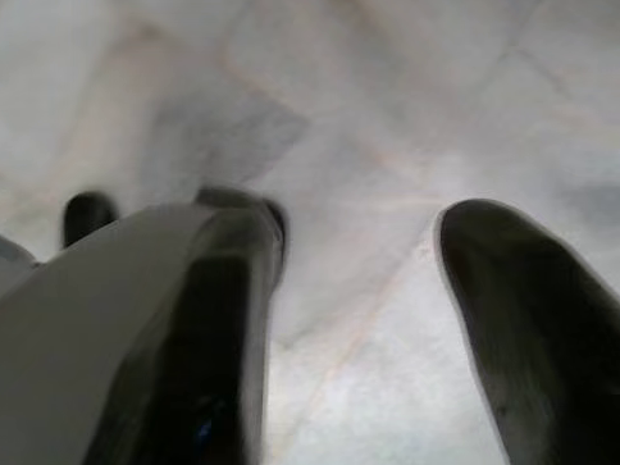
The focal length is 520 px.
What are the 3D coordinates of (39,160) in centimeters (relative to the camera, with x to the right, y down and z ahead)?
(-33.7, -8.9, 62.3)

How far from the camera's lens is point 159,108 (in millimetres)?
611

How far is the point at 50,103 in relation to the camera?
616mm

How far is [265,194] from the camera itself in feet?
2.015

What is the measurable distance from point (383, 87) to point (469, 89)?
9.9 cm

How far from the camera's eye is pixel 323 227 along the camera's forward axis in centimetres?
61.4

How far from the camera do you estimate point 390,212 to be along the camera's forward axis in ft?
2.001

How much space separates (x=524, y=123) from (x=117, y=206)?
0.496 meters

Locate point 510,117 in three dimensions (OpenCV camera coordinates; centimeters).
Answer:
(23.3, -13.5, 59.9)

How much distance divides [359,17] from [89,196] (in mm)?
392

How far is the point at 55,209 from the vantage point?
0.627 meters

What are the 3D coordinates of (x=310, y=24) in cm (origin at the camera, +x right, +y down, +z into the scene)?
(0.1, -24.6, 59.6)

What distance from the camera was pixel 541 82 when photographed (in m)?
0.595

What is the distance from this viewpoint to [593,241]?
0.609 metres

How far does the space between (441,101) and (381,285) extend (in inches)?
8.91

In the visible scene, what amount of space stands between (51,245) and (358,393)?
0.418 m

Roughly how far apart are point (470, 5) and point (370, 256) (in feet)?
1.033

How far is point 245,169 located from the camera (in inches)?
24.12
